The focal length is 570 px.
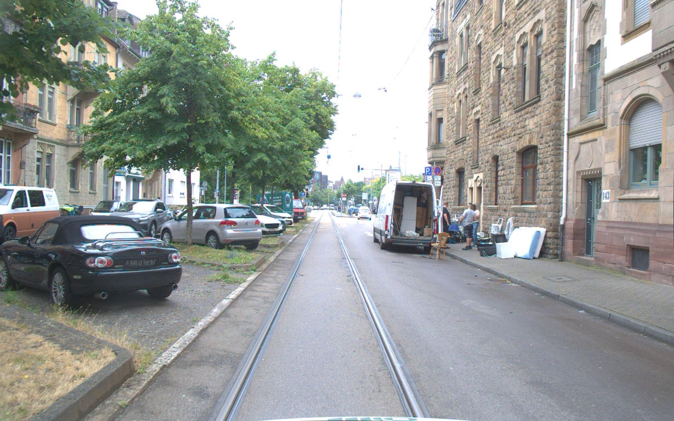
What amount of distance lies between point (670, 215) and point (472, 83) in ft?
55.3

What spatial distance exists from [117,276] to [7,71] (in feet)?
10.3

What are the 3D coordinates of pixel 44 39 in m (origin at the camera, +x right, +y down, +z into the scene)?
(-2.70, -1.45, 5.14)

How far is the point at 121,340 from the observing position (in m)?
5.72

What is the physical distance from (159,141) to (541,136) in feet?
38.8

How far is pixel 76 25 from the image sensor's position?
5056 mm

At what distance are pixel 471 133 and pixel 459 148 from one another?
11.0 feet

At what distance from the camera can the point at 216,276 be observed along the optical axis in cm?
1105

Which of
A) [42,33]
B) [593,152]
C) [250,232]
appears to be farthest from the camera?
[250,232]

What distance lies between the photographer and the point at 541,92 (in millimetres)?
18479

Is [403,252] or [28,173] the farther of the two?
[28,173]

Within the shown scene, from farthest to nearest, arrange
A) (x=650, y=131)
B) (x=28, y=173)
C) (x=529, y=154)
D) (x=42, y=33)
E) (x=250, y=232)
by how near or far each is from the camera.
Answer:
(x=28, y=173)
(x=529, y=154)
(x=250, y=232)
(x=650, y=131)
(x=42, y=33)

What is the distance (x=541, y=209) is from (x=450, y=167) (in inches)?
577

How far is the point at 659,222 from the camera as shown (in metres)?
12.1

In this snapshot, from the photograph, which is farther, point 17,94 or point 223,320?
point 223,320

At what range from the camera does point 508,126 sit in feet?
71.7

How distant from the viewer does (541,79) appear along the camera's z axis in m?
18.6

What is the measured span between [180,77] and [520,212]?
12.4 metres

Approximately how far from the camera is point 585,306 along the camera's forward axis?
32.7 ft

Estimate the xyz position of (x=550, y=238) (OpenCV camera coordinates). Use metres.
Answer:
(6.38, 0.90, 17.34)

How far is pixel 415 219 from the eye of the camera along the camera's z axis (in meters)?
22.5

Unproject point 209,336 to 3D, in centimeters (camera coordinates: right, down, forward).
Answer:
(-154, 144, 656)

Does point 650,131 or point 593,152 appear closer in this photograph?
point 650,131
